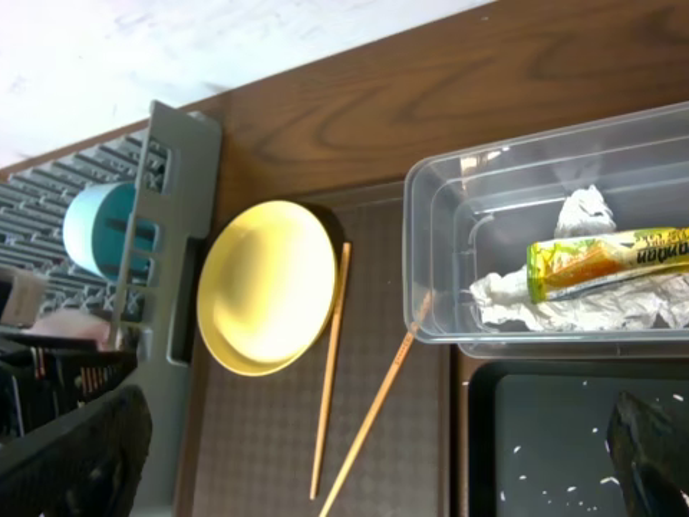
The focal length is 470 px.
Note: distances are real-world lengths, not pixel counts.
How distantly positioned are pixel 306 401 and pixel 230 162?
0.317 m

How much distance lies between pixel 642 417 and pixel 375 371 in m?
0.349

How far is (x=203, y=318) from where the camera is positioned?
53.2 cm

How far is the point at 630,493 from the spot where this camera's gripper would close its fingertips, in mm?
50

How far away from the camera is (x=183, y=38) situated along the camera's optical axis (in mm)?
551

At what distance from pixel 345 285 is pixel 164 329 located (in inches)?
8.50

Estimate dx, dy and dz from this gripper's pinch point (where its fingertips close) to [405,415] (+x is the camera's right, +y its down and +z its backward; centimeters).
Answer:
(4.7, 10.0, -30.2)

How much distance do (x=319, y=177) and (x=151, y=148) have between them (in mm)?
193

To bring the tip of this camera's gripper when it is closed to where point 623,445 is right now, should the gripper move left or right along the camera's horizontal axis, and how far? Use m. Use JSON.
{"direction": "right", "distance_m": 0.049}

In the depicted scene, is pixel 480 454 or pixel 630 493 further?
pixel 480 454

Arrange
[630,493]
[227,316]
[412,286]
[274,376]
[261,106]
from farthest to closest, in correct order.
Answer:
[261,106] > [227,316] > [274,376] > [412,286] > [630,493]

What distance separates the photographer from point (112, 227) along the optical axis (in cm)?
52.3

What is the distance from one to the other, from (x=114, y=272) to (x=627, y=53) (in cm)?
54.8

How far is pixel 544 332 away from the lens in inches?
12.56

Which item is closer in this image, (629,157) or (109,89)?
(629,157)

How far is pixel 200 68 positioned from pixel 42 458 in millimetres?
612

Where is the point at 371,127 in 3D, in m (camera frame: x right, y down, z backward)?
(0.029, -0.140, -0.496)

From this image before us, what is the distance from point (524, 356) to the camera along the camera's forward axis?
35.6 centimetres

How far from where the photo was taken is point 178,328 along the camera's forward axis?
0.540 meters

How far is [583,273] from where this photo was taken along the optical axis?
1.048 ft

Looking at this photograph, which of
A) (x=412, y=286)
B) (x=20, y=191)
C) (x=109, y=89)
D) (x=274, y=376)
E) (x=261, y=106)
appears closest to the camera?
(x=412, y=286)

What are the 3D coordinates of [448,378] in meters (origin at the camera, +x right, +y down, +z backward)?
(0.087, 0.100, -0.383)

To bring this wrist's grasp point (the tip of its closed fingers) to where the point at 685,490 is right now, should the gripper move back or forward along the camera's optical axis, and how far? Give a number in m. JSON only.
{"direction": "back", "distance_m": 0.025}

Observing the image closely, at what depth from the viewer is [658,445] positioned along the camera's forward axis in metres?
0.076

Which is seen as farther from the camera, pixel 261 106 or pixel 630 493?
pixel 261 106

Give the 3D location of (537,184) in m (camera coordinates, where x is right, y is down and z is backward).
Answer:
(0.153, -0.058, -0.358)

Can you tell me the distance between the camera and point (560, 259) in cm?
32.7
